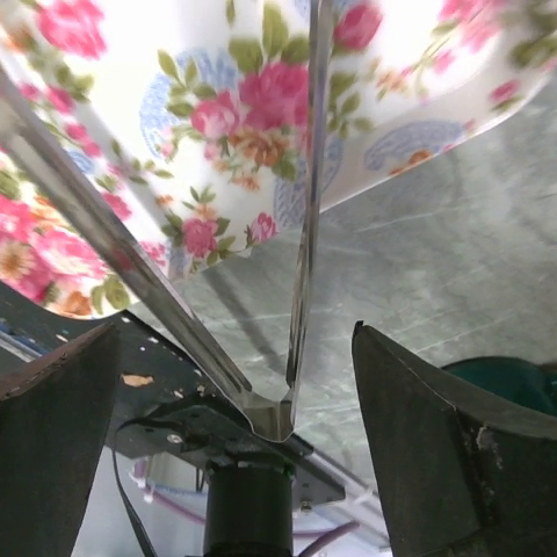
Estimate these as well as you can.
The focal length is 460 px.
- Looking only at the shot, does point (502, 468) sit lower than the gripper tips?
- Yes.
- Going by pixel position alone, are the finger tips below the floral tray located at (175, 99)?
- Yes.
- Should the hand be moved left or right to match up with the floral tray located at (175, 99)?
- Left.
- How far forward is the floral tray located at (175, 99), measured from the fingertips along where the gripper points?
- 2.3 inches.
